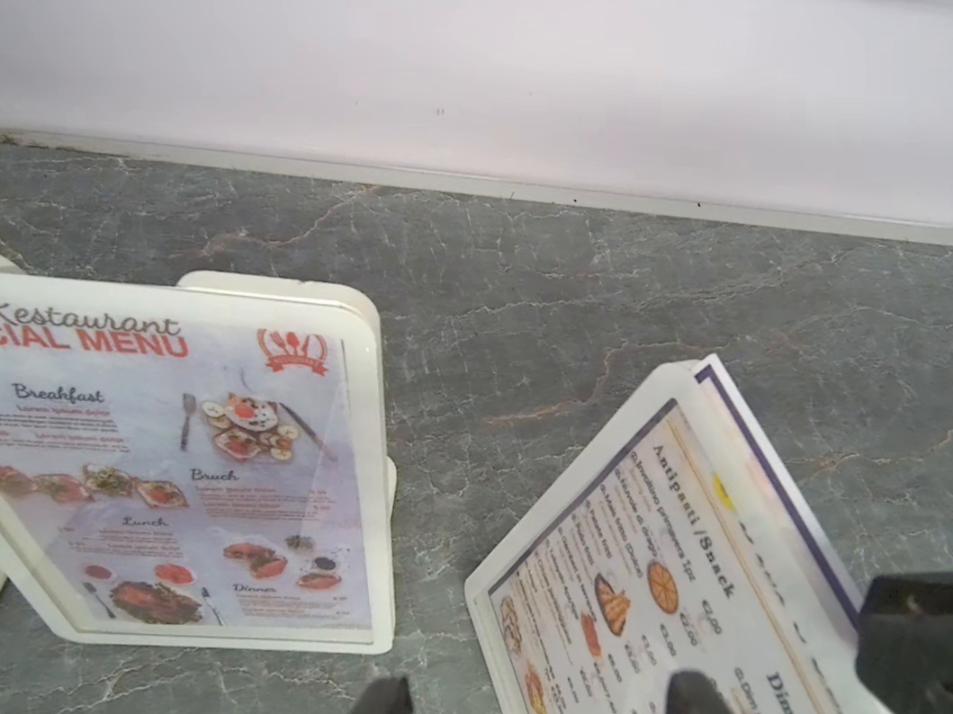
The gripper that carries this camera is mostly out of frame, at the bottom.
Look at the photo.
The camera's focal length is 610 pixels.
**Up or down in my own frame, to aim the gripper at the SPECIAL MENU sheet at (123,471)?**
Down.

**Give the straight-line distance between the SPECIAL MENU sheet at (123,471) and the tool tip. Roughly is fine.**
0.20m.

